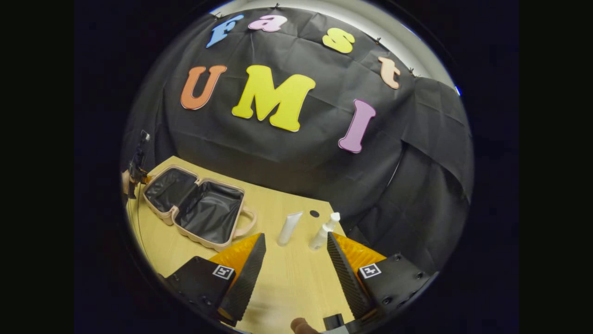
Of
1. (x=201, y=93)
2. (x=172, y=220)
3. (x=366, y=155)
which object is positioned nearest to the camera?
(x=172, y=220)

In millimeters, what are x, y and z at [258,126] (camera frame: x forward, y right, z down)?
(698, -173, -307)

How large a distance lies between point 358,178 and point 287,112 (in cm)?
63.1

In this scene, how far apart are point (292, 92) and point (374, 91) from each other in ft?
1.524

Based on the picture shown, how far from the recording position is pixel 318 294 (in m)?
0.356

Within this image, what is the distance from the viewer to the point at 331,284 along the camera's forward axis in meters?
0.406

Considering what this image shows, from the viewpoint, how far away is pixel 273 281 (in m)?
0.370

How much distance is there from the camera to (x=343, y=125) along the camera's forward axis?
710 millimetres

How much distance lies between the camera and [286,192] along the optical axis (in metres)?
0.908

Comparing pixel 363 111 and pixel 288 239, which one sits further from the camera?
pixel 363 111

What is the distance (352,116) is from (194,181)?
0.840m

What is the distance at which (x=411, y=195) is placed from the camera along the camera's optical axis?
81.9 centimetres

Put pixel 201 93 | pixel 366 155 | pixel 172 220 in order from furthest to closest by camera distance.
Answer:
pixel 366 155, pixel 201 93, pixel 172 220

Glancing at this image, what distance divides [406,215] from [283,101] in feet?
3.642

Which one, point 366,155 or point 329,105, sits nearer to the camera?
point 329,105

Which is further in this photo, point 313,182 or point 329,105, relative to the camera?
point 313,182

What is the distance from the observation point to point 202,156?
759 millimetres

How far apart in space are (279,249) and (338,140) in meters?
0.652

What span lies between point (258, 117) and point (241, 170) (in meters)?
0.341

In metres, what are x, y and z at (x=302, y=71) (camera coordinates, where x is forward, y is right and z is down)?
(0.567, 0.042, -0.608)

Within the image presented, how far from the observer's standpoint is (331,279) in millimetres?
432

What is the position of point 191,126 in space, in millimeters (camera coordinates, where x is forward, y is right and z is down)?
(665, -576, -348)

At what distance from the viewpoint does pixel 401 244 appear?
799mm
